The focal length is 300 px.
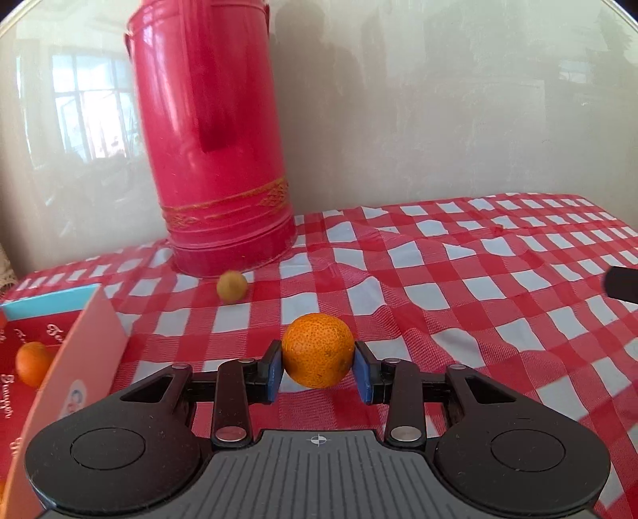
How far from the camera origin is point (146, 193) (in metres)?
0.388

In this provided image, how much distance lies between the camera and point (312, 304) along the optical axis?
240 millimetres

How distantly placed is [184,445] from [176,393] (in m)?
0.025

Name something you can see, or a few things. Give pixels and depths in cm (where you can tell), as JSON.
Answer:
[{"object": "open red box", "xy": [24, 339]}, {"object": "pale wall", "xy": [439, 100], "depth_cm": 36.1}, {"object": "tall red thermos flask", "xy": [211, 140], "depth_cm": 22.3}, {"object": "red-and-white checked cloth", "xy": [459, 288], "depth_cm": 23.7}, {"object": "orange", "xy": [318, 350], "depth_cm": 12.6}, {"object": "small yellowish round fruit", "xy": [231, 284], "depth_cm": 25.0}]

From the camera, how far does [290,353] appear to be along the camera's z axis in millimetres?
130

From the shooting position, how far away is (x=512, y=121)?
0.376 metres

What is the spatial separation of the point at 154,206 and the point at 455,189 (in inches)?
18.79

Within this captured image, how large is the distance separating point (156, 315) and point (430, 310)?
0.237m

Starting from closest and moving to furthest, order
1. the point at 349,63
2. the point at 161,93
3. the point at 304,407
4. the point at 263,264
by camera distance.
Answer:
the point at 304,407
the point at 161,93
the point at 263,264
the point at 349,63

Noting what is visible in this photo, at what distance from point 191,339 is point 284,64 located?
1.152 feet

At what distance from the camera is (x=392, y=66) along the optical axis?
13.09 inches

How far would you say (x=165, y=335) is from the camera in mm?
222

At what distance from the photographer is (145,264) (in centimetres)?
33.2

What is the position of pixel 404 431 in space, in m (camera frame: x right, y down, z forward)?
(0.020, 0.037, 0.062)

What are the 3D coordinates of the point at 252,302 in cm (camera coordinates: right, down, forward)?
(-5.7, 2.3, 25.1)

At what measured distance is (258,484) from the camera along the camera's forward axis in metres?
0.045

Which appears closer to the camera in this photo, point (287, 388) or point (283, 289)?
point (287, 388)

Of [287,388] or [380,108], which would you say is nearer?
[287,388]
